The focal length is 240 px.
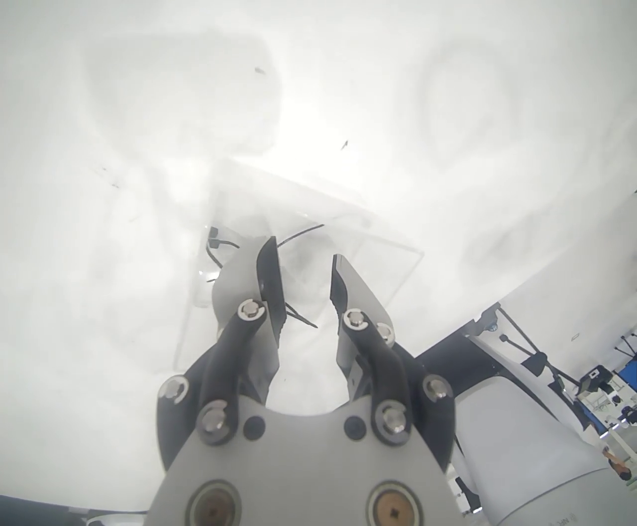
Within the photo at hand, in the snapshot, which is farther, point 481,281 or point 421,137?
point 481,281

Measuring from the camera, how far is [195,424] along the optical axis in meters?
0.06

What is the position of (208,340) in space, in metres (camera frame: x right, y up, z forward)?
(-0.073, -0.056, 0.169)

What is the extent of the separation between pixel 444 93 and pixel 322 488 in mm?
165

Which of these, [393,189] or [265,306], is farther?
[393,189]

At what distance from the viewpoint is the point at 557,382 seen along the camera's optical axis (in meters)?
1.49

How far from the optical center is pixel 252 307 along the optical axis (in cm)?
9.1

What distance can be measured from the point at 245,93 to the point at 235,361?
105mm

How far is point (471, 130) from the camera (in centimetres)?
13.1

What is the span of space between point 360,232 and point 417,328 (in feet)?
0.44

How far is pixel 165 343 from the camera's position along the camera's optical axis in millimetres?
160

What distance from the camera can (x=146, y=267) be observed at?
12.8 cm

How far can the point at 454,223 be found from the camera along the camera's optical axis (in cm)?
16.6

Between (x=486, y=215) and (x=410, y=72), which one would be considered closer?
(x=410, y=72)

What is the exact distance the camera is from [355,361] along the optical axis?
0.08 m

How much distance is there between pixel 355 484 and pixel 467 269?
0.20m

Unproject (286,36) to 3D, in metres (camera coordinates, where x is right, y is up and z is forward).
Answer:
(-0.009, 0.091, 0.091)
